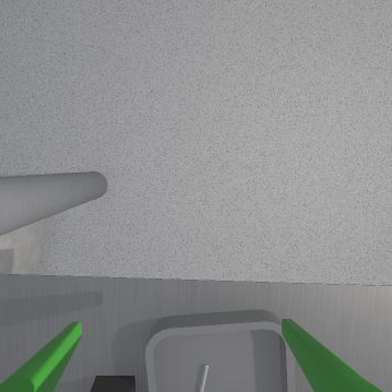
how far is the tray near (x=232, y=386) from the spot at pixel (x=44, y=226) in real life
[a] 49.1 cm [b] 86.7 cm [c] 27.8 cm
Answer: [b] 86.7 cm
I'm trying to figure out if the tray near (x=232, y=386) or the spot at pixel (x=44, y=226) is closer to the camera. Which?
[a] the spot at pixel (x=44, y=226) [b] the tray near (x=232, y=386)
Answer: [b] the tray near (x=232, y=386)
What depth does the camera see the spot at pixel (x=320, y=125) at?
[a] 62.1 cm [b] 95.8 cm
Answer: [b] 95.8 cm
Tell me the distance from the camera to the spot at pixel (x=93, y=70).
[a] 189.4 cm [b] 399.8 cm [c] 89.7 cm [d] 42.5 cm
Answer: [c] 89.7 cm
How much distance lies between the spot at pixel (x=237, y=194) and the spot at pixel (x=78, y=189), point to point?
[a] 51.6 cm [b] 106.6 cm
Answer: [a] 51.6 cm
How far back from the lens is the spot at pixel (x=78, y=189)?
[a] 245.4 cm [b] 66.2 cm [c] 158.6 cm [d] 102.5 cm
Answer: [b] 66.2 cm
